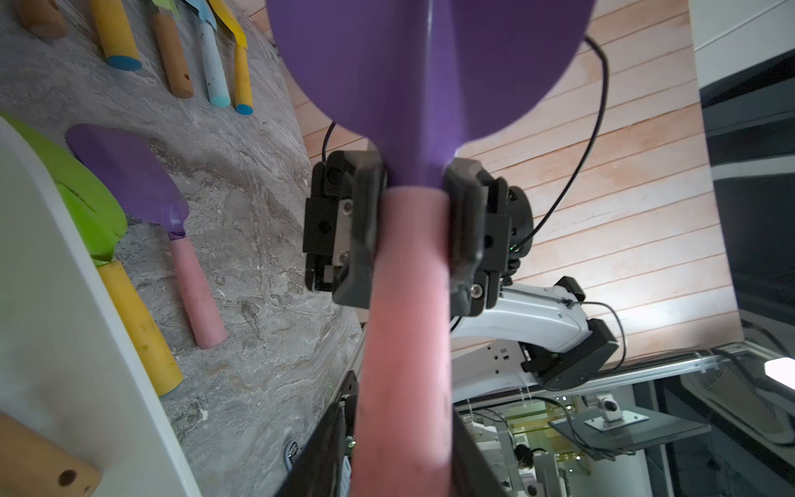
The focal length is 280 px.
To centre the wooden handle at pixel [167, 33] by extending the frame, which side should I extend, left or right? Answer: left
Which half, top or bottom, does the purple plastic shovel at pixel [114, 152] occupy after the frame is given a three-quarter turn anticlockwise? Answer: top
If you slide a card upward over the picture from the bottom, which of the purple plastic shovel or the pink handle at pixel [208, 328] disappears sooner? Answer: the pink handle
